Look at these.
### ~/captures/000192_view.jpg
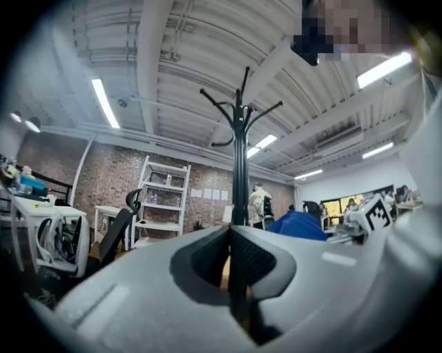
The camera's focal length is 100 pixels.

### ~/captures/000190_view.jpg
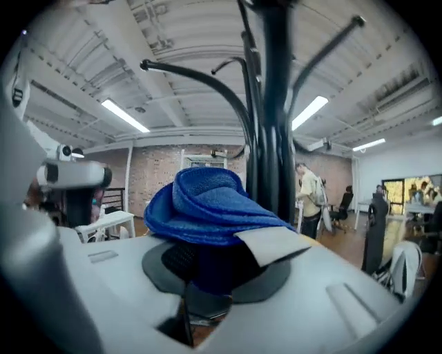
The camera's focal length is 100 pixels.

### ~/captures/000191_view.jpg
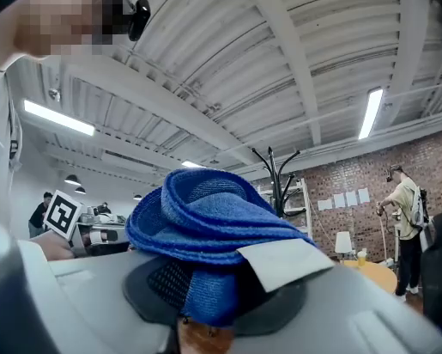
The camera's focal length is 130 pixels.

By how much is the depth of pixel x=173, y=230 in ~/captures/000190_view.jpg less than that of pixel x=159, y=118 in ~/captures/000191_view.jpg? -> 187 centimetres
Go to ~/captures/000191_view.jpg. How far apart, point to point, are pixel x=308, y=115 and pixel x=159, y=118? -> 230 centimetres
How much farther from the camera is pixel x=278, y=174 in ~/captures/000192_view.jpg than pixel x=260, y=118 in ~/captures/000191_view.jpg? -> 184 centimetres
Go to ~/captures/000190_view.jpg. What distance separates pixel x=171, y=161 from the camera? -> 264 centimetres
